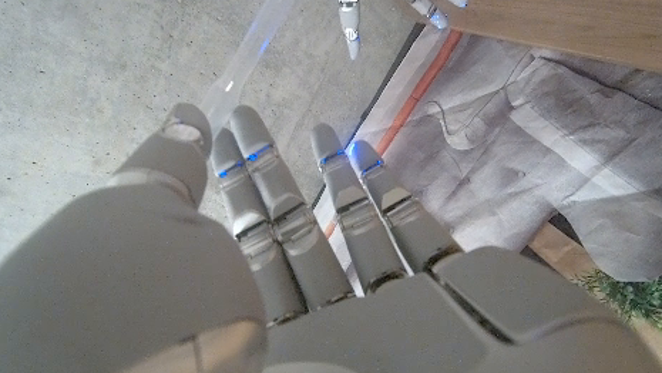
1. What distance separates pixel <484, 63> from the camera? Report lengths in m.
0.730 m.
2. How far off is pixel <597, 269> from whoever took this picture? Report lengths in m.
0.455 m.
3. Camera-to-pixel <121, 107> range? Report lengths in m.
0.738 m.
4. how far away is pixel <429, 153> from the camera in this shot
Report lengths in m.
0.761 m.
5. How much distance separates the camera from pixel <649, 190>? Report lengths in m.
0.467 m.
